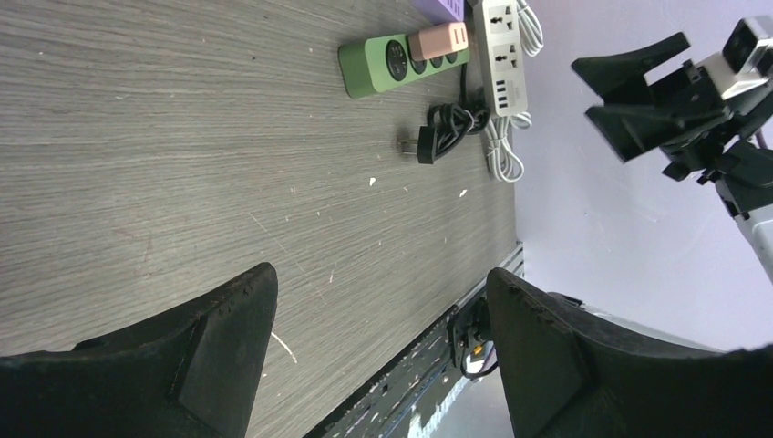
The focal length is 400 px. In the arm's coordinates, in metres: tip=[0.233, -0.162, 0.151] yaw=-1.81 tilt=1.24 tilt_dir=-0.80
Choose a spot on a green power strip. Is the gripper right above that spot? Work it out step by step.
Green power strip: pixel (379, 67)
Where the gripper would land: (177, 259)
Gap right in the image ≈ 0.154 m
Gap up in the image ≈ 0.162 m
Image right, in the arm's axes = (cos(yaw), sin(yaw)) = (cos(-1.81), sin(-1.81)) = (-0.237, -0.972)
Image up, in the arm's axes = (-sin(yaw), cos(yaw)) = (0.972, -0.237)
Move = gap right · image right + gap up · image up = 0.154 · (-0.237, -0.972) + 0.162 · (0.972, -0.237) = (0.121, -0.188) m
Goal = tip + move = (0.233, -0.162) + (0.121, -0.188) = (0.354, -0.350) m
Length of the move = √(0.121² + (-0.188)²) = 0.224 m
Lined up (within 0.02 m)? 0.224 ≥ 0.02, so no
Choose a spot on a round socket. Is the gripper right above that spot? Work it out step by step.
Round socket: pixel (396, 50)
Where the gripper would land: (177, 259)
Gap right in the image ≈ 0.177 m
Gap up in the image ≈ 0.186 m
Image right, in the arm's axes = (cos(yaw), sin(yaw)) = (cos(-1.81), sin(-1.81)) = (-0.237, -0.972)
Image up, in the arm's axes = (-sin(yaw), cos(yaw)) = (0.972, -0.237)
Move = gap right · image right + gap up · image up = 0.177 · (-0.237, -0.972) + 0.186 · (0.972, -0.237) = (0.139, -0.216) m
Goal = tip + move = (0.233, -0.162) + (0.139, -0.216) = (0.372, -0.378) m
Length of the move = √(0.139² + (-0.216)²) = 0.257 m
Lined up (within 0.02 m)? 0.257 ≥ 0.02, so no
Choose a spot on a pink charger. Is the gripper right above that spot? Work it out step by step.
Pink charger: pixel (441, 40)
Where the gripper would land: (177, 259)
Gap right in the image ≈ 0.198 m
Gap up in the image ≈ 0.194 m
Image right, in the arm's axes = (cos(yaw), sin(yaw)) = (cos(-1.81), sin(-1.81)) = (-0.237, -0.972)
Image up, in the arm's axes = (-sin(yaw), cos(yaw)) = (0.972, -0.237)
Move = gap right · image right + gap up · image up = 0.198 · (-0.237, -0.972) + 0.194 · (0.972, -0.237) = (0.142, -0.238) m
Goal = tip + move = (0.233, -0.162) + (0.142, -0.238) = (0.375, -0.400) m
Length of the move = √(0.142² + (-0.238)²) = 0.277 m
Lined up (within 0.02 m)? 0.277 ≥ 0.02, so no
